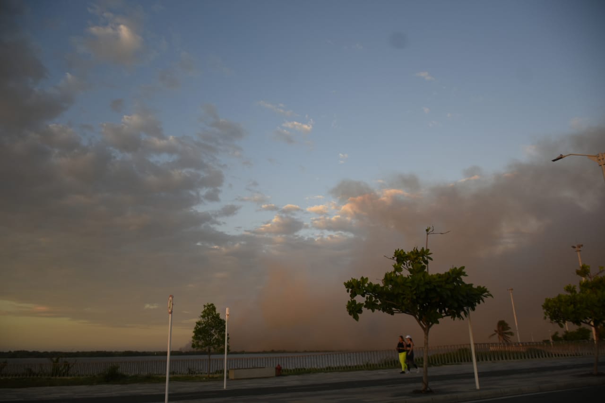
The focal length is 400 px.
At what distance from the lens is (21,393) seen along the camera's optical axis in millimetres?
18844

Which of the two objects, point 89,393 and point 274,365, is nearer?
point 89,393

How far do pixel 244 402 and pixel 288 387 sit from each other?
5.96 meters

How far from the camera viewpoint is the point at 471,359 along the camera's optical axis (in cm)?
3606

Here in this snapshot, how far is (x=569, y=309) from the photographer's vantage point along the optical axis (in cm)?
2014

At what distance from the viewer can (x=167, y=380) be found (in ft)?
39.5

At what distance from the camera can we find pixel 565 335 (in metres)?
69.9

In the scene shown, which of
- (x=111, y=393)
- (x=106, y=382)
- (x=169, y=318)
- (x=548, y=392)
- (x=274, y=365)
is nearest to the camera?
(x=169, y=318)

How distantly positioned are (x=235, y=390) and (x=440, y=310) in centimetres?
1037

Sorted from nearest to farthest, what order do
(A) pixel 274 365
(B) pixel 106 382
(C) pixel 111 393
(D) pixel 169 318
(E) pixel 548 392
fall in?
(D) pixel 169 318 < (E) pixel 548 392 < (C) pixel 111 393 < (B) pixel 106 382 < (A) pixel 274 365

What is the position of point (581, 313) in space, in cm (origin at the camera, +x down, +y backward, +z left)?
(559, -2006, -1386)

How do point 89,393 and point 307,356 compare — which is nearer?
point 89,393

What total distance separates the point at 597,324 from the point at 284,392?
16.1 m

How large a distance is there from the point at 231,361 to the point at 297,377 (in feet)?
57.6

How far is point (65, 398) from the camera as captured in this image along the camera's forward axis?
55.0 ft

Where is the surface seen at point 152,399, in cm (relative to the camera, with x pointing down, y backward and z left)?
(780, -1585, 588)

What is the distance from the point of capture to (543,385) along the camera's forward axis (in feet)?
52.7

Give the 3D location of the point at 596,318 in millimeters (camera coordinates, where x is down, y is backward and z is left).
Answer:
(5856, -20156, -14700)

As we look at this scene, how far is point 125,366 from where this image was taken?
31875 mm

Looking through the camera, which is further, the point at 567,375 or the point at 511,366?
the point at 511,366

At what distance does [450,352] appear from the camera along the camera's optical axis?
3569 centimetres

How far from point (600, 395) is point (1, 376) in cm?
3548

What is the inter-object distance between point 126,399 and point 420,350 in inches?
1007
